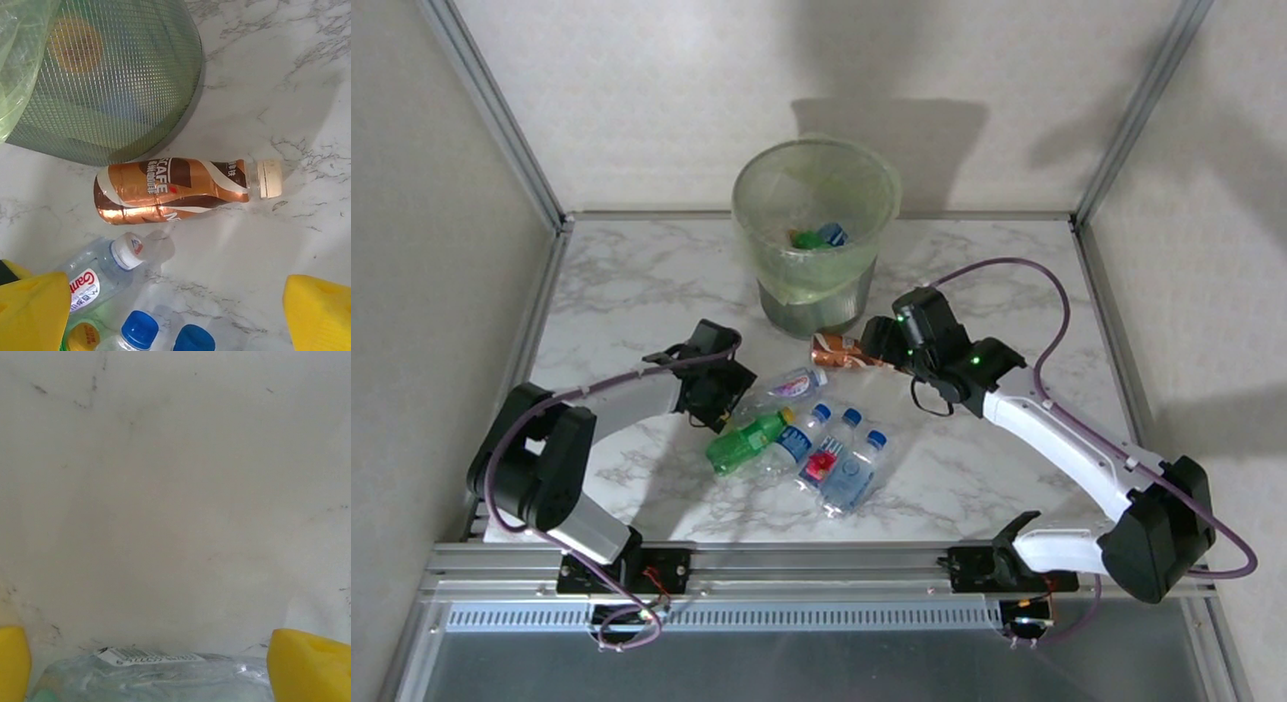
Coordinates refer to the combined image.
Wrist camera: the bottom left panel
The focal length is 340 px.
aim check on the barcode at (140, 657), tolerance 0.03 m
yes
